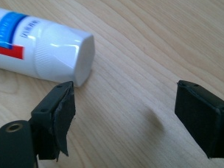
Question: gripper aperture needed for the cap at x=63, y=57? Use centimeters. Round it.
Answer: In reality, the cap at x=63, y=57 is 4 cm wide.

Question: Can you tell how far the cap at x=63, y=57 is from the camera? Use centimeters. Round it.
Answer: The cap at x=63, y=57 is at a depth of 10 cm.

